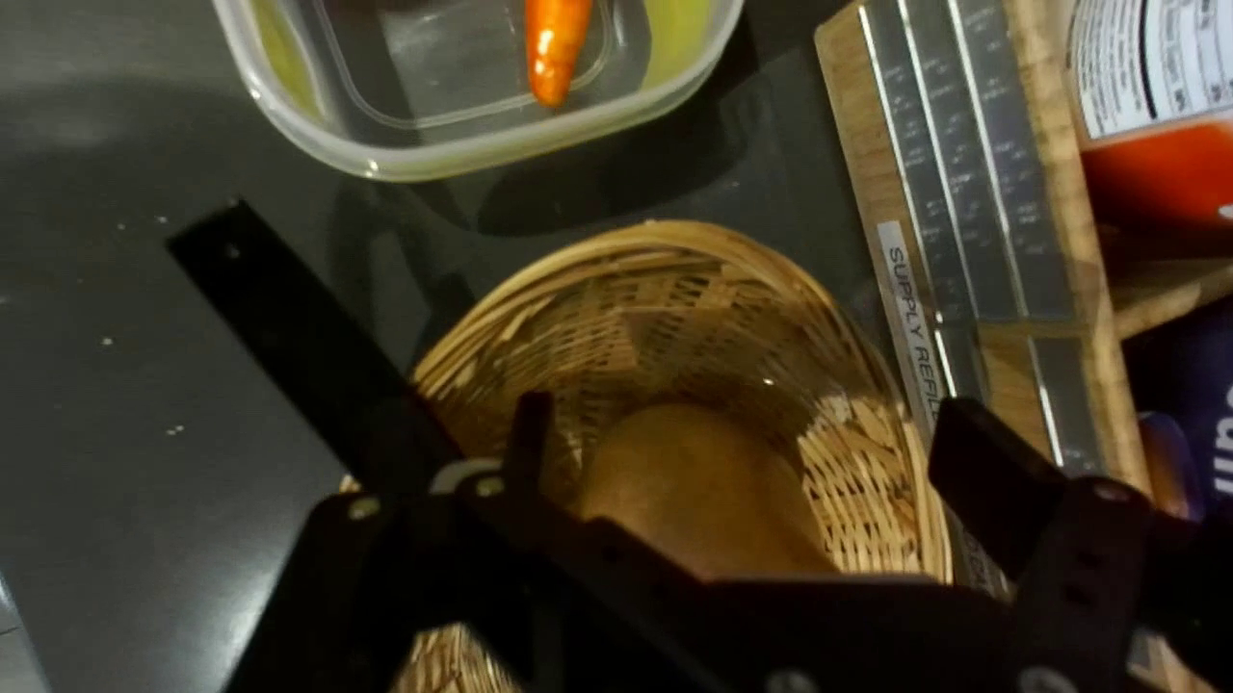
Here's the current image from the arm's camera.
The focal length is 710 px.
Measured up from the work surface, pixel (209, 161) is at 0.0 centimeters.
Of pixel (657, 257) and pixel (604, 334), pixel (657, 257) is higher.
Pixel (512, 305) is 6.6 centimeters above the work surface.
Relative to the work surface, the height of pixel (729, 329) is 4.8 centimeters.
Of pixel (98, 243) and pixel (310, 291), pixel (98, 243) is lower.
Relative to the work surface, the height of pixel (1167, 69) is 10.8 centimeters.
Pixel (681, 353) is 3.7 centimeters above the work surface.
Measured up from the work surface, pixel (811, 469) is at 3.7 centimeters.
